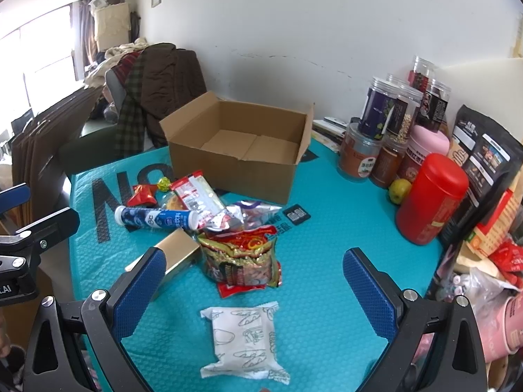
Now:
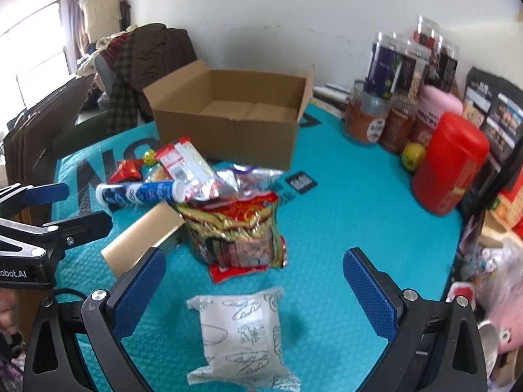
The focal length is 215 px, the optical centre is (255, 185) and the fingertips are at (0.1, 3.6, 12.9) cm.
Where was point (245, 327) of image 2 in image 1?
[248, 331]
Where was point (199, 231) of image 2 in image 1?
[215, 257]
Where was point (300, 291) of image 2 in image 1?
[292, 306]
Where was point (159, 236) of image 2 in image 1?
[177, 258]
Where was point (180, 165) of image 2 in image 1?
[193, 196]
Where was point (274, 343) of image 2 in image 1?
[270, 344]
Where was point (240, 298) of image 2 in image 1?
[245, 310]
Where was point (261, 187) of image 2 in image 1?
[262, 219]
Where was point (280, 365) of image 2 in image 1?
[274, 361]
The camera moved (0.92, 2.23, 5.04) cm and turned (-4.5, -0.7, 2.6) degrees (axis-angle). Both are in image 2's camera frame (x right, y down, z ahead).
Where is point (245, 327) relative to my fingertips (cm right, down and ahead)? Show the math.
In image 1: (248, 331)
Lens distortion: too large to triangulate
Depth by eye ~ 13.7 cm
Right of the camera ~ -0.8 cm
Down from the camera ~ 10.8 cm
From the fingertips = (right, down, depth) - fingertips = (-0.8, 10.8, 13.7) - (0.1, 3.6, 12.9) = (-0.9, 7.2, 0.8) cm
Between the fingers? no
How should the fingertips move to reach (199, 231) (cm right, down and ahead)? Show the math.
In image 1: (215, 257)
Lens distortion: small
With the camera's turn undone = (215, 257) rotated by (4.5, 0.7, -2.6) degrees = (221, 240)
Parallax in x = 221 - 199 = 22 px
Pixels from centre = 221 - 255 = -34 px
Depth = (focal length * move right - pixels from centre * move ahead) / parallax = (215 * 0.92 - (-34) * 5.04) / 22 = (197.8 - (-171.36)) / 22 = 369.16 / 22 = 16.8 cm
Right of the camera ~ -4.5 cm
Down from the camera ~ 3.7 cm
From the fingertips = (right, down, depth) - fingertips = (-4.5, 3.7, 16.8) - (0.1, 3.6, 12.9) = (-4.6, 0.1, 3.9) cm
Between the fingers? no
